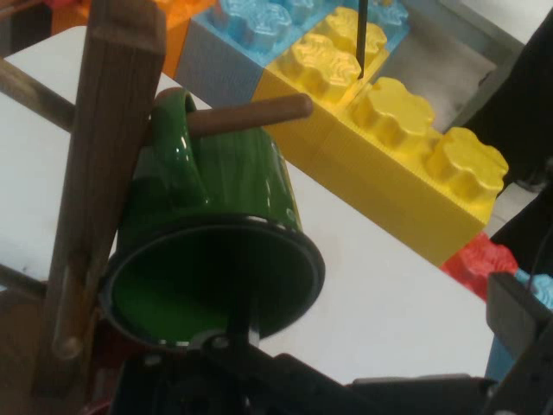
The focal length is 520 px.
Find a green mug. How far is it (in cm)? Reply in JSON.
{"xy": [210, 228], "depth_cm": 18.2}
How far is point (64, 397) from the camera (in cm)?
35.4
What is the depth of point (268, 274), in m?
0.24
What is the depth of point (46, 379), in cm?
32.8
